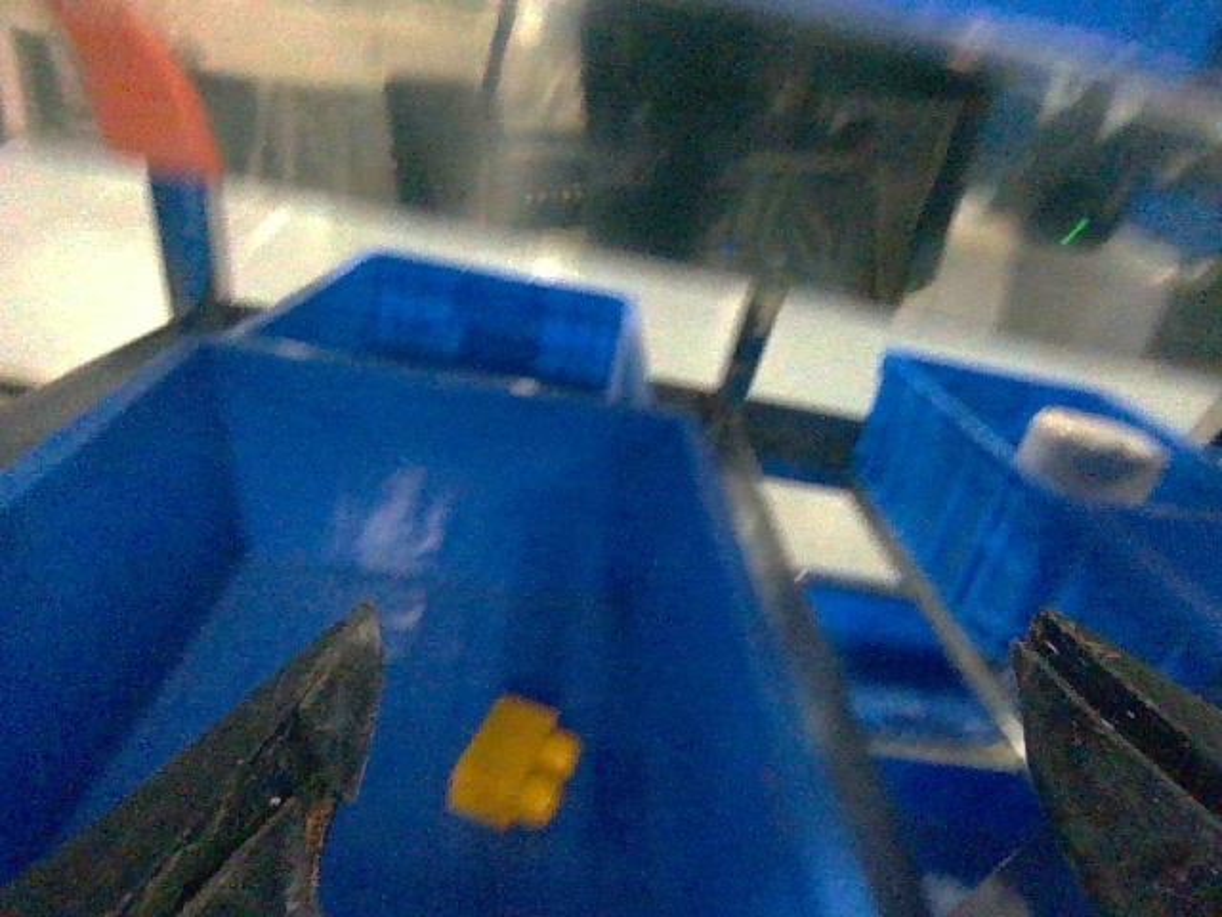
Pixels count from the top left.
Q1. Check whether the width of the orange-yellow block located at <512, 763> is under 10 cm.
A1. yep

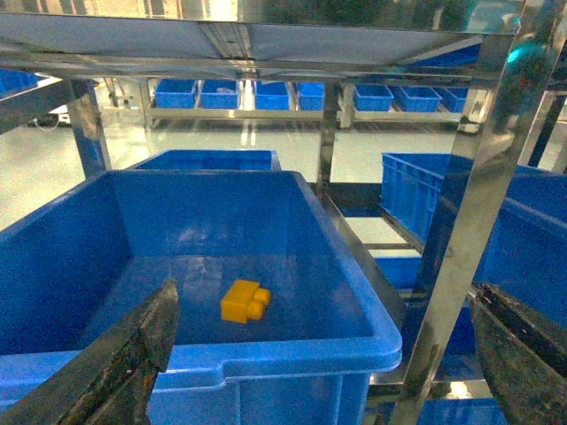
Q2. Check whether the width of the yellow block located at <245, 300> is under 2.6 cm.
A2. nope

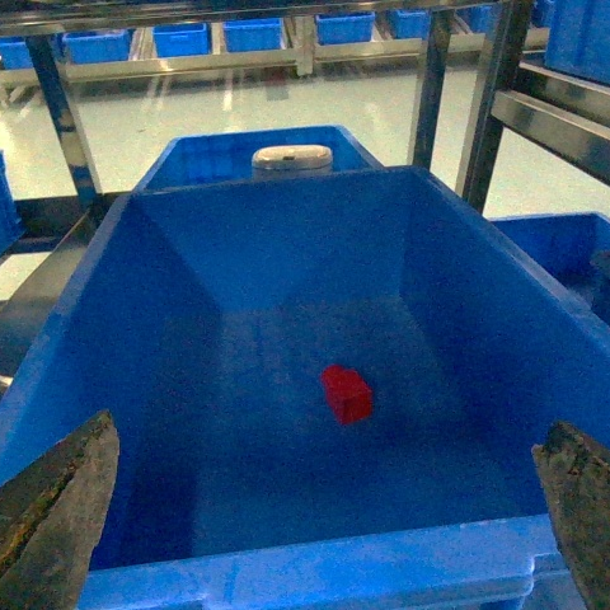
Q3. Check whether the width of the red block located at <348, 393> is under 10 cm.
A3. yep

